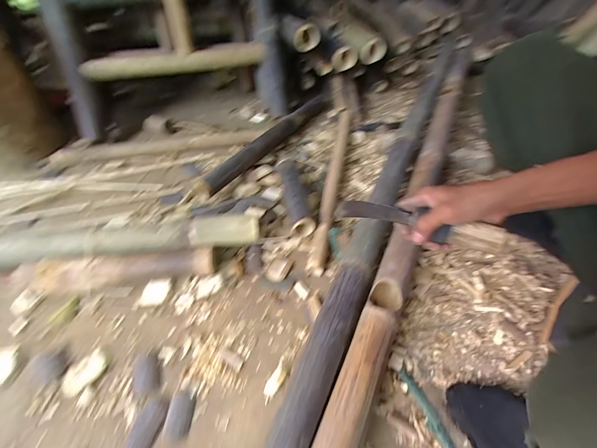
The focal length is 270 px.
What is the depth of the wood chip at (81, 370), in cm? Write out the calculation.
Edge pixels: (61, 390), (106, 356)
Real size across the view ≈ 9.9 cm
Size in the image = √((106 - 61)² + (390 - 356)²) = 56 px
Depth = focal length × real size / size in the image = 270 × 9.9 / 56 = 47.7 cm
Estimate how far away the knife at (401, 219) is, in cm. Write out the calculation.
Edge pixels: (342, 202), (450, 232)
Real size across the view ≈ 17.4 cm
Size in the image = √((450 - 342)² + (232 - 202)²) = 112 px
Depth = focal length × real size / size in the image = 270 × 17.4 / 112 = 41.9 cm
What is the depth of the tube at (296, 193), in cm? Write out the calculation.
Edge pixels: (286, 159), (305, 236)
Real size across the view ≈ 21.3 cm
Size in the image = √((305 - 286)² + (236 - 159)²) = 79 px
Depth = focal length × real size / size in the image = 270 × 21.3 / 79 = 72.8 cm
